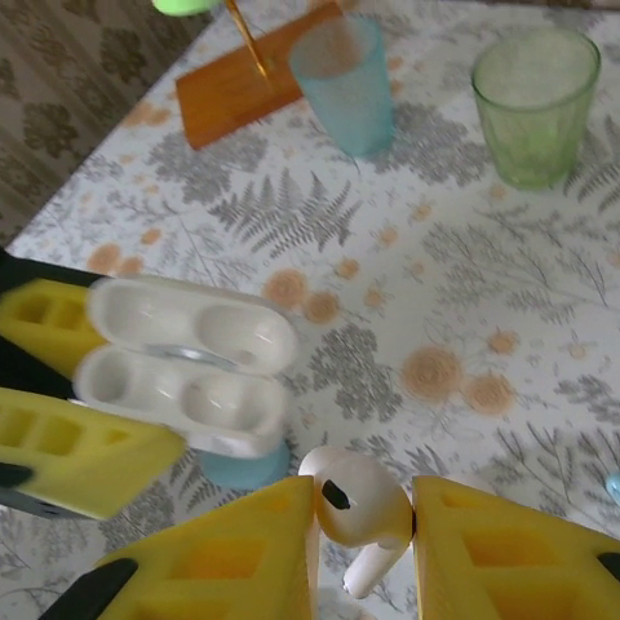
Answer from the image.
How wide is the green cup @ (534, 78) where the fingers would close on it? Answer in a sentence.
I'd put it at 7.9 centimeters.
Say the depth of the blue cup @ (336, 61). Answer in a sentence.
Its depth is about 41.7 centimeters.
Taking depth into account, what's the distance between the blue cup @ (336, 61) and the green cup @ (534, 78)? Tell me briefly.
roughly 15.9 centimeters
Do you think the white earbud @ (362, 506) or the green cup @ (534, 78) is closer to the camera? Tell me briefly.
Closer: the white earbud
